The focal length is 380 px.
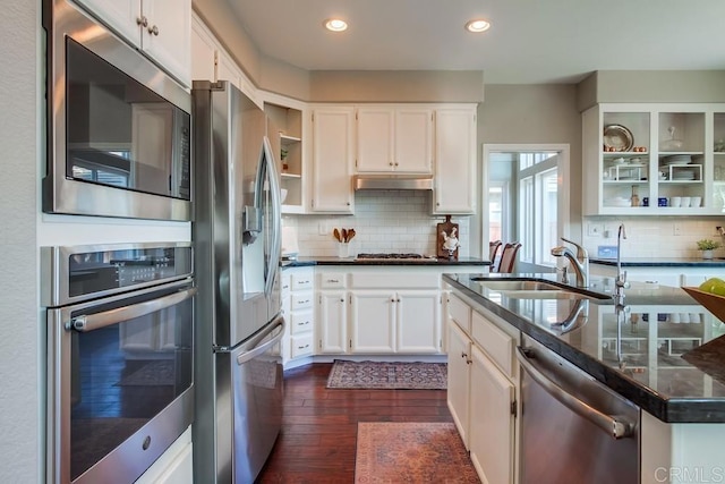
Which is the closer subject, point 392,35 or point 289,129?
point 392,35

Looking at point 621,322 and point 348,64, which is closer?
point 621,322

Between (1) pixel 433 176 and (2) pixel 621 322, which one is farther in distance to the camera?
(1) pixel 433 176

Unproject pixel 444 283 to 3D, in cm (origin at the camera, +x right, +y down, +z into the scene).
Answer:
(70, 35, 323)

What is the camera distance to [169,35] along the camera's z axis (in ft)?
3.93

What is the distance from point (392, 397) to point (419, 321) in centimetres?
77

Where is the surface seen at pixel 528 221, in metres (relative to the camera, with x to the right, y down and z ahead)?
(2.63, -0.32, 6.04)

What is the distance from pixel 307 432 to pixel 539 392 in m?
1.52

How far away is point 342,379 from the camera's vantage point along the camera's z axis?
116 inches

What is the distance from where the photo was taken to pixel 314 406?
250 centimetres

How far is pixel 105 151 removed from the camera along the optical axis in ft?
2.89

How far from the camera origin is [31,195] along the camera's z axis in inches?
27.8

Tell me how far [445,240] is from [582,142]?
5.69ft

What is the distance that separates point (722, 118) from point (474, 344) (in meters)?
3.97

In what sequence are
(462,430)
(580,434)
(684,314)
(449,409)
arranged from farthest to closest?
1. (449,409)
2. (462,430)
3. (684,314)
4. (580,434)

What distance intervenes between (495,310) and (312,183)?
2580 millimetres

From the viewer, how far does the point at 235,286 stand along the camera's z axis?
1.47 meters

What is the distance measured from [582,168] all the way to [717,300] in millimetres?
3484

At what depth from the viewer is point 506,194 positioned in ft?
22.8

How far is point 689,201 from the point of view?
142 inches

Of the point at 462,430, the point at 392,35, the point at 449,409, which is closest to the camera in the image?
the point at 462,430

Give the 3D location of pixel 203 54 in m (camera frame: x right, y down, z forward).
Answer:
(-0.90, -1.06, 2.16)

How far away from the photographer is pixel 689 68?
3520mm
